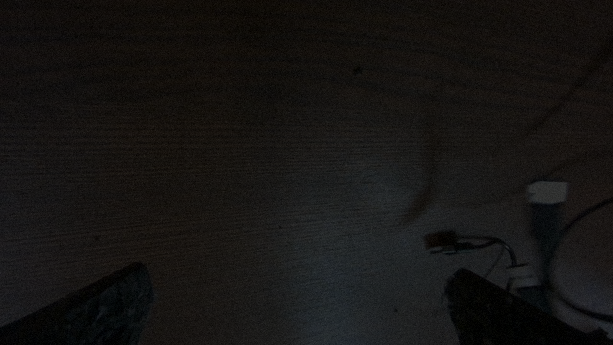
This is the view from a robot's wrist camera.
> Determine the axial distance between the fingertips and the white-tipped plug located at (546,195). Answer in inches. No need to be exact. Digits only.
6
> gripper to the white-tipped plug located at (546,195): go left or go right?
right
